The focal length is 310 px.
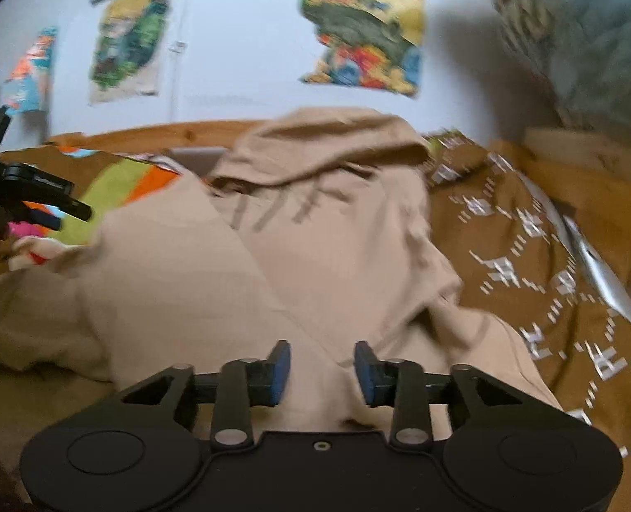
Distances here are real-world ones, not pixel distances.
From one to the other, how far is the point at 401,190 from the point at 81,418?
1.176ft

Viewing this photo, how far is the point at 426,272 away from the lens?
9.52 inches

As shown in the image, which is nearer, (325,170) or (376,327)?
(376,327)

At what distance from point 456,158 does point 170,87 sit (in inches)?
24.73

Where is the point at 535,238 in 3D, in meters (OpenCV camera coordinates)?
(0.230, -0.022, 0.264)

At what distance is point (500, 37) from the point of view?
0.374 meters

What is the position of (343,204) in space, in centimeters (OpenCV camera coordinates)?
(3.6, -6.8, 40.2)

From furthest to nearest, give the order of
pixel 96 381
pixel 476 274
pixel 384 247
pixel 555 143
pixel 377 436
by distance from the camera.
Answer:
pixel 555 143
pixel 384 247
pixel 476 274
pixel 96 381
pixel 377 436

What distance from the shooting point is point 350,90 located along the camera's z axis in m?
0.559

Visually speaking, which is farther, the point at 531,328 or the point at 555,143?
the point at 555,143

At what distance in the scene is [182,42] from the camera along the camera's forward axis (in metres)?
0.544

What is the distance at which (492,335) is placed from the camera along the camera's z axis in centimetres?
16.3

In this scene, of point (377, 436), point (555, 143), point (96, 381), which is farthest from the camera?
point (555, 143)

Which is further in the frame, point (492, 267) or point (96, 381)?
point (492, 267)

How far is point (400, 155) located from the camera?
41.6 cm

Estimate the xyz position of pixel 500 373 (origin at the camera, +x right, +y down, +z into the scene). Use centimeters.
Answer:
(10.6, 6.6, 14.4)

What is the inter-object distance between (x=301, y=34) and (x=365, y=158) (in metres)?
0.350

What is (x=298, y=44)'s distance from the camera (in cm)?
53.3

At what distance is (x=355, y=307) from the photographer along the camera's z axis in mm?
264

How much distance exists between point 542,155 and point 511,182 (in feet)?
0.758

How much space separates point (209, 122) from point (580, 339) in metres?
0.649

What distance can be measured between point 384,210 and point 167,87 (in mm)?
604

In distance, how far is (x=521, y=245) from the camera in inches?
10.49
